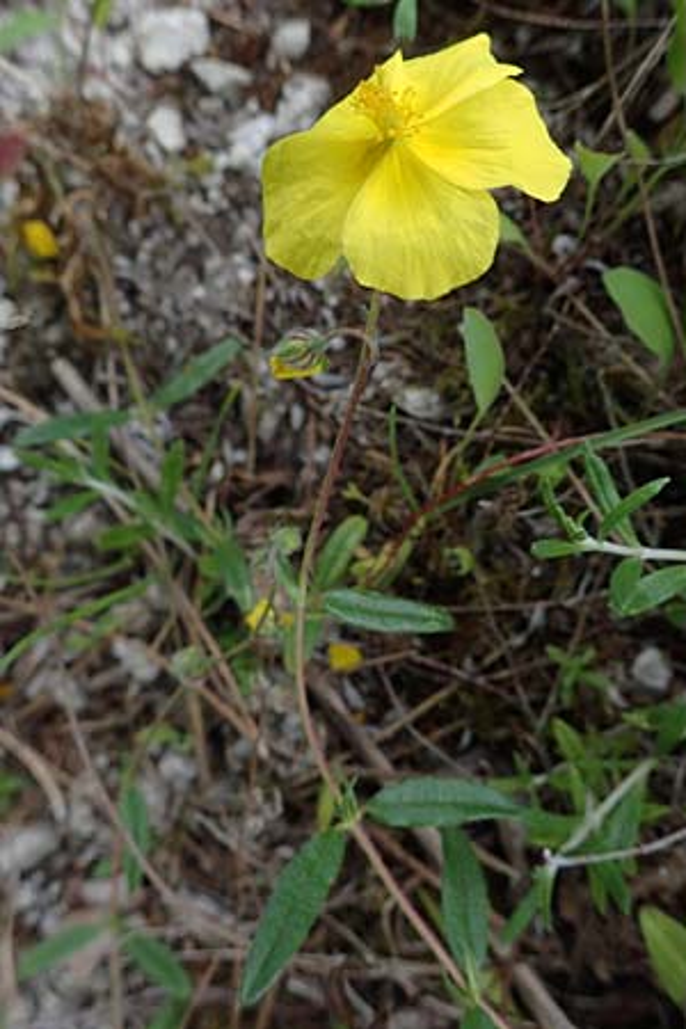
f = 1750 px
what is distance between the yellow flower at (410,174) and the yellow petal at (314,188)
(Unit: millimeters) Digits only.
8
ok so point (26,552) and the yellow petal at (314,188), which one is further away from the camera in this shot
point (26,552)
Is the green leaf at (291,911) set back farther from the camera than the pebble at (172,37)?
Nope.
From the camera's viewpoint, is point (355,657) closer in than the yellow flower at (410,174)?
Nope.
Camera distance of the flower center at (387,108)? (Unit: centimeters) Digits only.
14.5
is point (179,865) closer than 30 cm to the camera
Yep.
